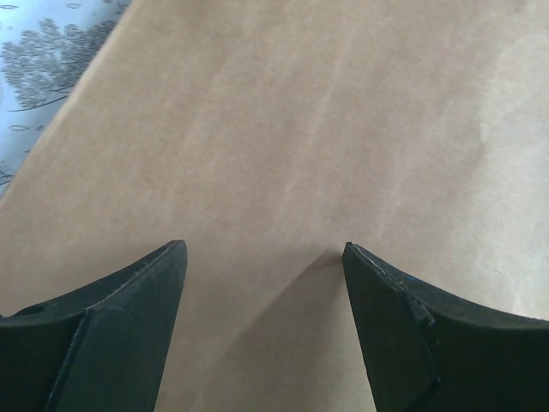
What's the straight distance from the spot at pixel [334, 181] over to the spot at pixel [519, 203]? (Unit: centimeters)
approx 9.9 centimeters
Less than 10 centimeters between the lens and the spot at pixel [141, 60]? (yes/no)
no
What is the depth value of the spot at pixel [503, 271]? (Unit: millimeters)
166 millimeters from the camera.
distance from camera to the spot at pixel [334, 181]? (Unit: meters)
Roughly 0.166 meters from the viewpoint.
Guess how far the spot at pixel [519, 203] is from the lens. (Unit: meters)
Looks like 0.173 meters.
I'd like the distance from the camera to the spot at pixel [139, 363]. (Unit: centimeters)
The spot at pixel [139, 363] sits about 9.7 centimeters away.
